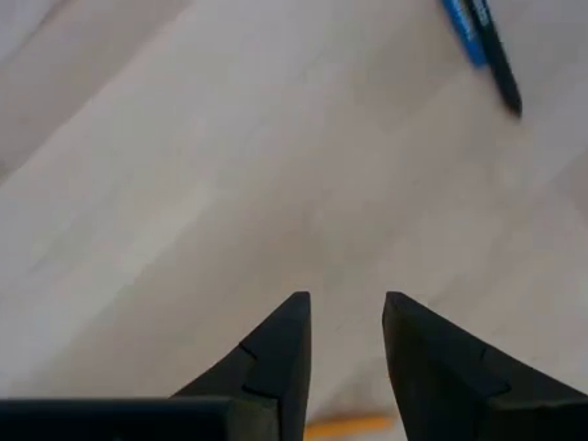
Operator: Is the black pen less than 12 centimetres from where the fingers end?
Robot: nope
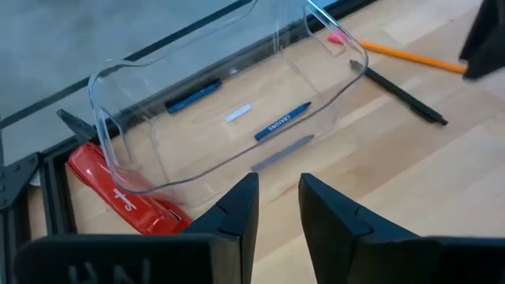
Operator: Is the pen at [195, 95] less than 50 centimetres from where the fingers end?
Robot: yep
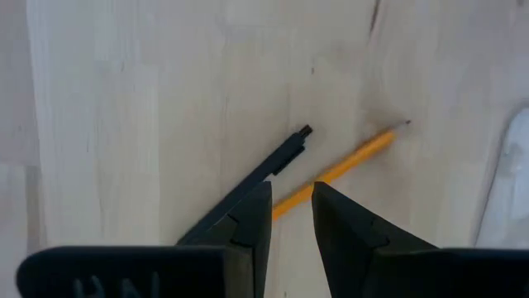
Operator: Is the orange pencil less than 8 centimetres from where the fingers end?
Robot: nope
